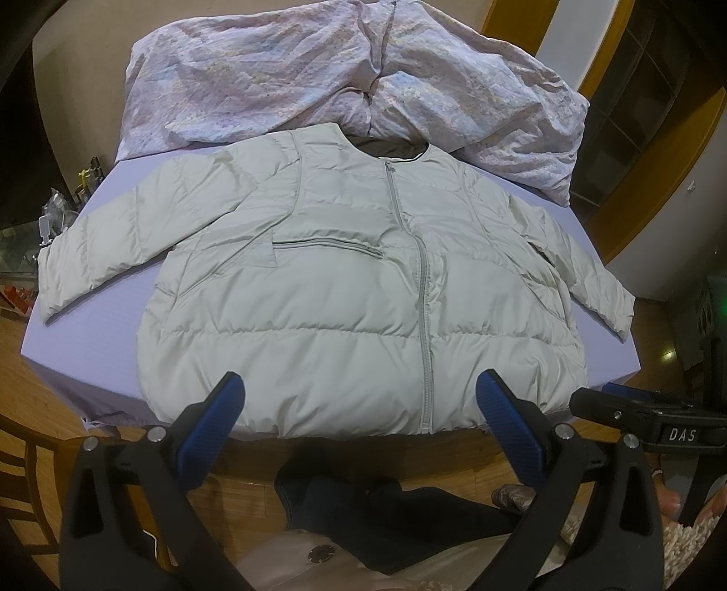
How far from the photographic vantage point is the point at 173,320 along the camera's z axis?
0.762 ft

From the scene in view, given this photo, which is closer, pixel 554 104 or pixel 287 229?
pixel 287 229

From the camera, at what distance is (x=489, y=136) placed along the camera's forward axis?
52.8 cm

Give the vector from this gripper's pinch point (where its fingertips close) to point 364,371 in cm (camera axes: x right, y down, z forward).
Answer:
(0.2, 3.0, 11.1)

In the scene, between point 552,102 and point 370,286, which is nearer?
point 370,286

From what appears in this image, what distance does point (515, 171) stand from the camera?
1.855 ft

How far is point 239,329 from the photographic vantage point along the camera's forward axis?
0.239 m

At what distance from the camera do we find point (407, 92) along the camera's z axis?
1.491ft

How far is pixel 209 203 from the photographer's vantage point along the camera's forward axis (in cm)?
33.2

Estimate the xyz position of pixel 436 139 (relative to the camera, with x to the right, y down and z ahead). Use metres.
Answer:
(0.163, -0.348, 0.531)

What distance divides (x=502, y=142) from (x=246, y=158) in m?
0.555

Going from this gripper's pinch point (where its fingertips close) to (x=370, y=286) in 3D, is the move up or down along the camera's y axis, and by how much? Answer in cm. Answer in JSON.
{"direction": "up", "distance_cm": 4.6}

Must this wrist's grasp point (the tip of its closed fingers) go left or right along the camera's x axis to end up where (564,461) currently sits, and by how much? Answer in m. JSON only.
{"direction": "right", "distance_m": 0.055}

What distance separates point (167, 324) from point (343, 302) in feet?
0.592

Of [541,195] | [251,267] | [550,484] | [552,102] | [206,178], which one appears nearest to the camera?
[550,484]

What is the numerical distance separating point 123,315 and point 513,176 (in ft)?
2.664

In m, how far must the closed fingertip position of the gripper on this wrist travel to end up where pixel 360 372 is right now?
0.114

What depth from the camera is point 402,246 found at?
0.318m

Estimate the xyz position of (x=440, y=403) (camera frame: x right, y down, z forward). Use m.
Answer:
(0.077, 0.103, 0.253)

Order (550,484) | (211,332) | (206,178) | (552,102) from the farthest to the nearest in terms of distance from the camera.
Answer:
(552,102)
(206,178)
(211,332)
(550,484)

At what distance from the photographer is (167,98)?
36.7 cm

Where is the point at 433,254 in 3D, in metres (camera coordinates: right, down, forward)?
(0.084, -0.051, 0.323)

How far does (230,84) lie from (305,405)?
57.4 cm

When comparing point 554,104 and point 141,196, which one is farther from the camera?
point 554,104

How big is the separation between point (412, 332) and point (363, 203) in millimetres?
212

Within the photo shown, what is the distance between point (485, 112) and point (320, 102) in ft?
1.144

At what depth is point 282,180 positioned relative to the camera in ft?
1.270
